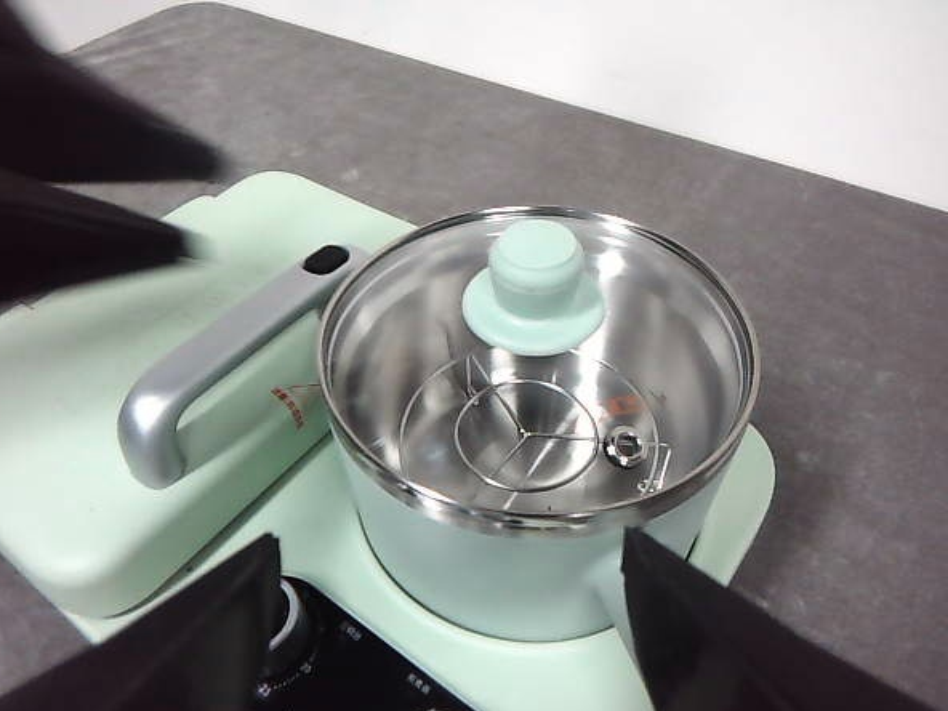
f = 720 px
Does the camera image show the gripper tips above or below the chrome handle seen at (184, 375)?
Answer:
Below
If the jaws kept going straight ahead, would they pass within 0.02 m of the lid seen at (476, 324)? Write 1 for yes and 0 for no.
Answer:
1
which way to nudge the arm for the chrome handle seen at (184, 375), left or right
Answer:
Left
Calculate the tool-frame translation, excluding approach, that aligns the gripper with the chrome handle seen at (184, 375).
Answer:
Left 0.10 m, down 0.03 m
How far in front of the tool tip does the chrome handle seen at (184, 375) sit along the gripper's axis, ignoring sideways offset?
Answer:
0.16 m
